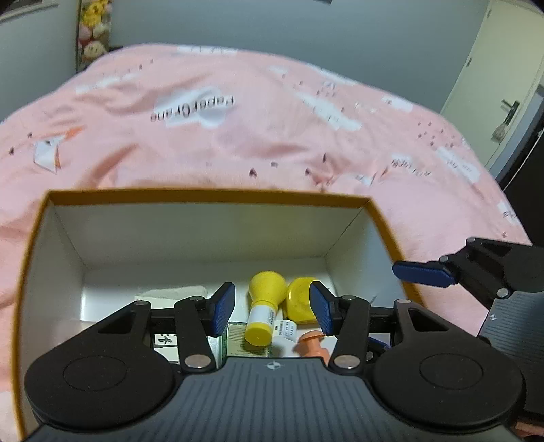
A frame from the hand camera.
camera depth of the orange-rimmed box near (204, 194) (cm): 19
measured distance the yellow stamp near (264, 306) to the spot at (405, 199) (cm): 23
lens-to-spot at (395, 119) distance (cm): 81
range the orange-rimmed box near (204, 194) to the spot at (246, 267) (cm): 12
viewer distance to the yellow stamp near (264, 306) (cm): 21
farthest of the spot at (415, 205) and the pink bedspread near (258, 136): pink bedspread near (258, 136)
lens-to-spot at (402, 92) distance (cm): 185
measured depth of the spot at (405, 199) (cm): 30
